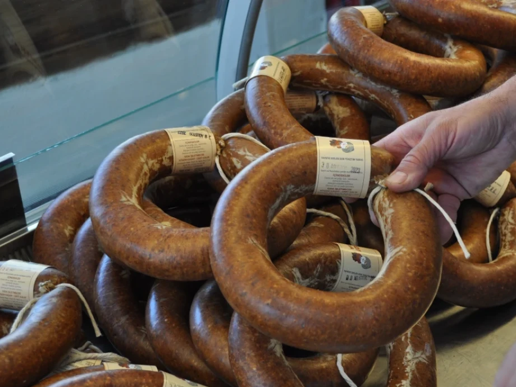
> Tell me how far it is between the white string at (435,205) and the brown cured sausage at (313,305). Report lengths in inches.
about 5.7 inches
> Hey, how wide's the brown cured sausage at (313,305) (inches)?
about 6.3 inches
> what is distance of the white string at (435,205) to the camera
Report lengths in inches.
about 30.5 inches
